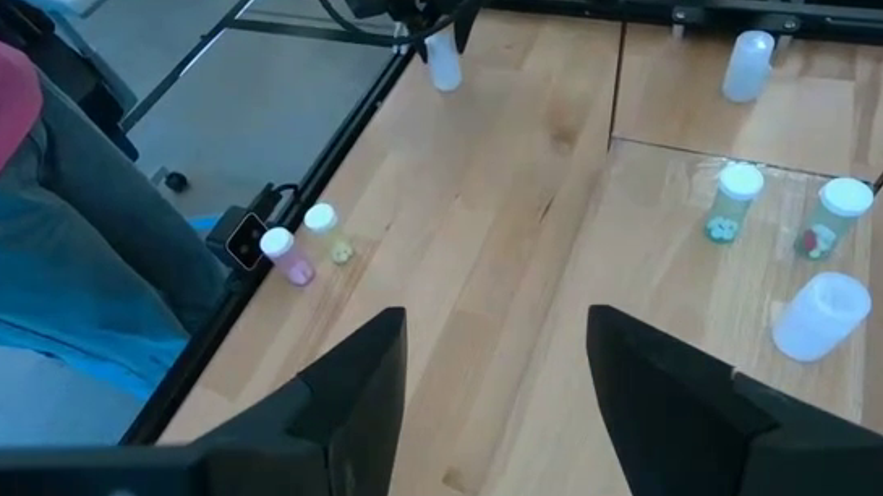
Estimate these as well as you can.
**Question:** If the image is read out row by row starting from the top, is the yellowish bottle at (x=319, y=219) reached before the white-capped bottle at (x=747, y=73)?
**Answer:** no

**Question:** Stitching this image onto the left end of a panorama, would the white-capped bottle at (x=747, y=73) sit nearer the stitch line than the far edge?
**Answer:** yes

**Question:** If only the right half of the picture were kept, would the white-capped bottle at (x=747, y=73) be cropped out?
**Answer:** no

